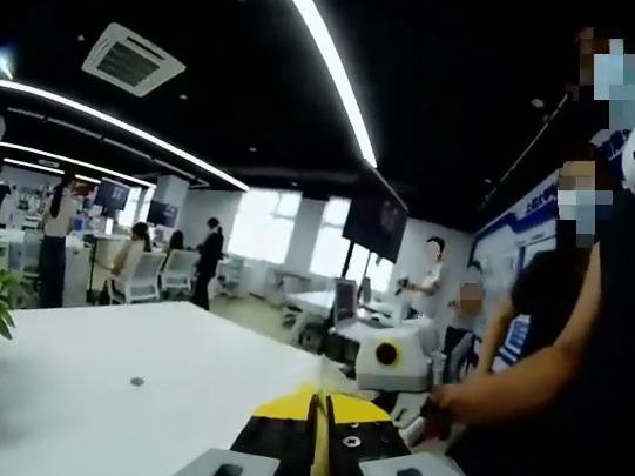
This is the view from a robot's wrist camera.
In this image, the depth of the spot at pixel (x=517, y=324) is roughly 5.3 ft.
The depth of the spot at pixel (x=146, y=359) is 1.7 ft.
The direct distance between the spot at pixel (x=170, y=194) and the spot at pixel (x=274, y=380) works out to 19.2 ft.
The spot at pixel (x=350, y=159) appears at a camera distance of 11.7 ft.
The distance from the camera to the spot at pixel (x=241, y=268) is 14.9 ft.
